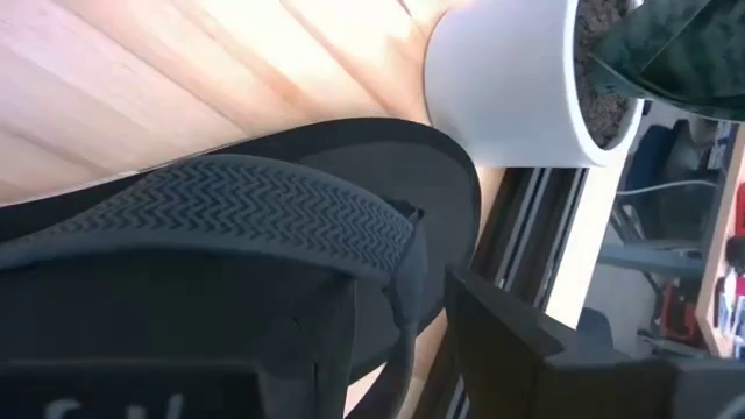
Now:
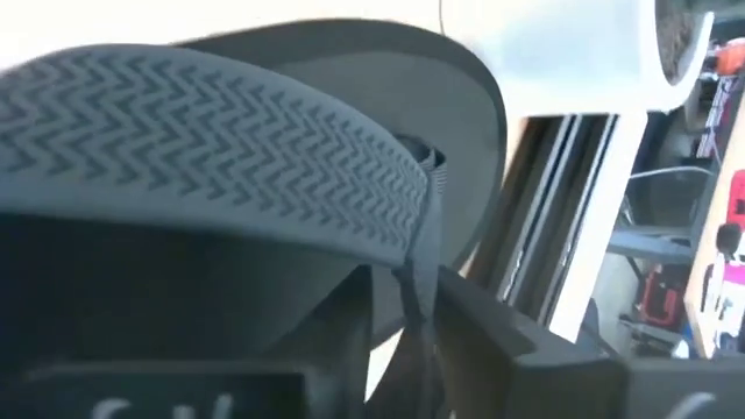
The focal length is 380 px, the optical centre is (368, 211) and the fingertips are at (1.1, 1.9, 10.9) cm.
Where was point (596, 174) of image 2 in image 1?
[571, 210]
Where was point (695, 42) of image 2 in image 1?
[632, 109]
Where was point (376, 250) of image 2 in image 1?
[369, 273]
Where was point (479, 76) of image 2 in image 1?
[452, 153]
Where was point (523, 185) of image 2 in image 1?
[503, 221]
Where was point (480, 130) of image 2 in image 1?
[458, 191]
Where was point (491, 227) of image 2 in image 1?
[476, 256]
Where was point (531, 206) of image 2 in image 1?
[510, 238]
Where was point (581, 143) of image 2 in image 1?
[554, 187]
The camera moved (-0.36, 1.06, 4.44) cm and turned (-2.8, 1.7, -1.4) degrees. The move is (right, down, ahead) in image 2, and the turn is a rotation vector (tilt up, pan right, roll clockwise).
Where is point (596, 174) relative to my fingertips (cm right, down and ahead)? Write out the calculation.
Same point in image 1: (571, 210)
Lens distortion: small
Corrected for the turn = (571, 210) rotated by (2.8, -1.7, 1.4) degrees = (557, 196)
Disparity in x = 557 - 596 = -39 px
Pixels from centre = 557 - 368 = 189 px
Depth = (focal length * move right - pixels from centre * move ahead) / disparity = (380 * (-0.36) - 189 * 4.44) / (-39) = (-136.8 - 839.16) / (-39) = -975.96 / (-39) = 25.0 cm
Right of the camera ~ 15.2 cm
Down from the camera ~ -2.5 cm
Offset = (right, down, depth) - fingertips = (15.2, -2.5, 25.0) - (1.1, 1.9, 10.9) = (14.1, -4.4, 14.1) cm
Between the fingers? no
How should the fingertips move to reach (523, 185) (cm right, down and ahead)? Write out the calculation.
Same point in image 1: (503, 221)
Lens distortion: small
Corrected for the turn = (503, 221) rotated by (2.8, -1.7, 1.4) degrees = (490, 206)
Disparity in x = 490 - 523 = -33 px
Pixels from centre = 490 - 368 = 122 px
Depth = (focal length * move right - pixels from centre * move ahead) / disparity = (380 * (-0.36) - 122 * 4.44) / (-33) = (-136.8 - 541.68) / (-33) = -678.48 / (-33) = 20.6 cm
Right of the camera = (x - centre x) * depth / focal length = (523 - 368) * 20.6 / 380 = 8.4 cm
Down from the camera = (y - centre y) * depth / focal length = (185 - 211) * 20.6 / 380 = -1.4 cm
Offset = (right, down, depth) - fingertips = (8.4, -1.4, 20.6) - (1.1, 1.9, 10.9) = (7.3, -3.3, 9.7) cm
Between the fingers? no
